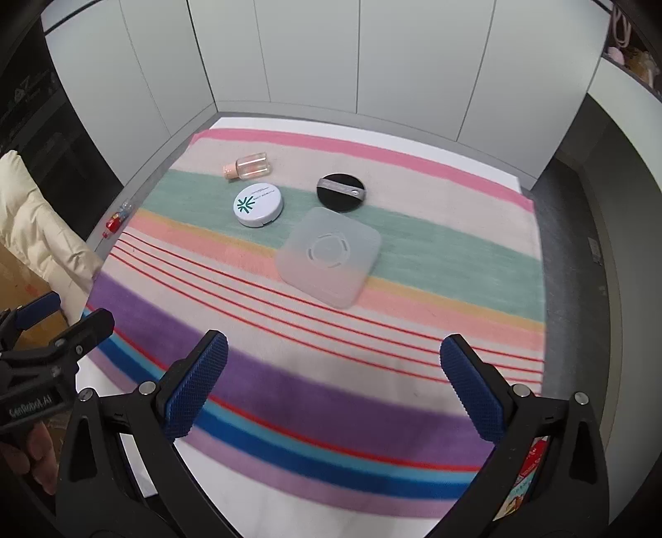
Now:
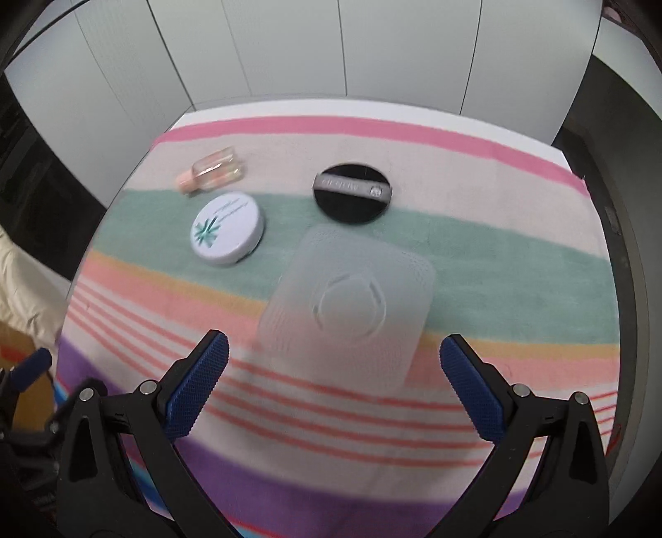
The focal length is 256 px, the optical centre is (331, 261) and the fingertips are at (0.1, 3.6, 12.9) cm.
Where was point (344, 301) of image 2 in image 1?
[326, 247]
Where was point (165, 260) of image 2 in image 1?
[210, 220]
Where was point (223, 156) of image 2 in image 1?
[258, 158]
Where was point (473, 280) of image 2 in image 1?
[411, 253]
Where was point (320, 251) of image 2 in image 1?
[315, 221]
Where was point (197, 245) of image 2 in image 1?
[238, 212]
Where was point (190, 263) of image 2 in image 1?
[229, 223]
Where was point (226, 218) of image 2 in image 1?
[259, 198]
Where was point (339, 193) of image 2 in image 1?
[332, 190]
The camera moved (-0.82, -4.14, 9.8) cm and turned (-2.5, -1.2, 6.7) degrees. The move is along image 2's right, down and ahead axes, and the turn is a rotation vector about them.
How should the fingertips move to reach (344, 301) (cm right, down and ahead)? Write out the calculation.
Same point in image 1: (326, 247)
Lens distortion: small
Without the rotation = (326, 247) rotated by (2.5, 1.2, -6.7) degrees = (329, 236)
Parallax in y = 236 − 301 = -65 px
Pixels from centre = 236 − 261 = -25 px
Depth = (focal length × move down − pixels from centre × move ahead) / parallax = (256 × (-4.14) − (-25) × 9.8) / (-65) = (-1059.84 − (-245)) / (-65) = -814.84 / (-65) = 12.5 cm
Right of the camera = (x − centre x) × depth / focal length = (344 − 331) × 12.5 / 256 = 0.6 cm
Down from the camera = (y − centre y) × depth / focal length = (301 − 261) × 12.5 / 256 = 2.0 cm
Offset = (right, down, depth) − fingertips = (0.6, 2.0, 12.5) − (0.1, 3.6, 12.9) = (0.5, -1.6, -0.4) cm
Would closing now pinch that exact spot? maybe
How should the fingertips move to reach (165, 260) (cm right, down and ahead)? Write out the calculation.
Same point in image 1: (210, 220)
Lens distortion: too large to triangulate
Depth by eye ≈ 17.6 cm
Right of the camera ≈ -13.5 cm
Down from the camera ≈ -0.1 cm
Offset = (right, down, depth) − fingertips = (-13.5, -0.1, 17.6) − (0.1, 3.6, 12.9) = (-13.6, -3.7, 4.7) cm
Would closing now pinch that exact spot? no
